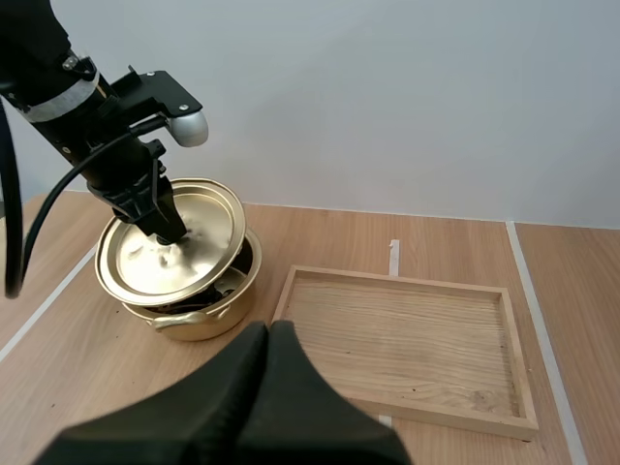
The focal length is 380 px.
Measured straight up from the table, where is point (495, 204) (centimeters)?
2.9 centimeters
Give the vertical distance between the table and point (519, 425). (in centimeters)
2.3 centimeters
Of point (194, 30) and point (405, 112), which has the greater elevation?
point (194, 30)
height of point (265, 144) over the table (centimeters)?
11.3 centimeters
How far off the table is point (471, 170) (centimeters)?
8.4 centimeters
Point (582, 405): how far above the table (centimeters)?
0.0 centimeters
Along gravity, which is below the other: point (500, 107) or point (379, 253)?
point (379, 253)
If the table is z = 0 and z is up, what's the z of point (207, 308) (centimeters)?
7.2 centimeters
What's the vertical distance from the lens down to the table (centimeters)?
37.5 centimeters
